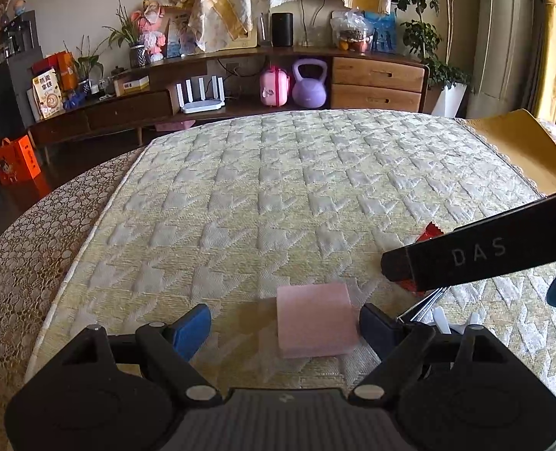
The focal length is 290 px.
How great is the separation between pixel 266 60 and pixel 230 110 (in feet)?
1.24

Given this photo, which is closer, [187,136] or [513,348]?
[513,348]

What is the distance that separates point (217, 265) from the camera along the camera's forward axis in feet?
0.64

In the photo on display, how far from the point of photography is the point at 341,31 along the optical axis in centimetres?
124.8

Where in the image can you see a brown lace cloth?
(28, 260)

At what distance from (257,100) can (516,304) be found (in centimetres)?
160.5

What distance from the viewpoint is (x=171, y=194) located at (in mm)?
263

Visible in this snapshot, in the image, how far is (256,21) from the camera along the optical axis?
130.0 centimetres

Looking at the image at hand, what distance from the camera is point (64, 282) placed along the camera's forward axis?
18.2 centimetres

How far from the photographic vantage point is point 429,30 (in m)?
1.18

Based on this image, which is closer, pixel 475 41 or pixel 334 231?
pixel 334 231

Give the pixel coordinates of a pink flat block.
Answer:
(314,321)

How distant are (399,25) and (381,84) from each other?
1.673 feet

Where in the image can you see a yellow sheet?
[518, 146]

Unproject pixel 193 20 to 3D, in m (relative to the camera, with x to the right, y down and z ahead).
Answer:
(-0.476, -1.149, 1.253)

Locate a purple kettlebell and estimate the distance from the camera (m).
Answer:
(310,85), 1.346 m

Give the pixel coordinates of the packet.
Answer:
[428, 230]

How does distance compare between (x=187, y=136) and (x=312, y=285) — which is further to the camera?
(x=187, y=136)

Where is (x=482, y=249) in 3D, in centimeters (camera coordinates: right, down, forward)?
(8.7, 0.9, 10.0)

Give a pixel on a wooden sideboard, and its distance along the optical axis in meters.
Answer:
(250, 84), 1.593 meters

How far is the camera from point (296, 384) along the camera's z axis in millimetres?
130

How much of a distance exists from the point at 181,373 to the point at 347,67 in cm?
150.1

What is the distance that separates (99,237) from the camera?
22.2 centimetres
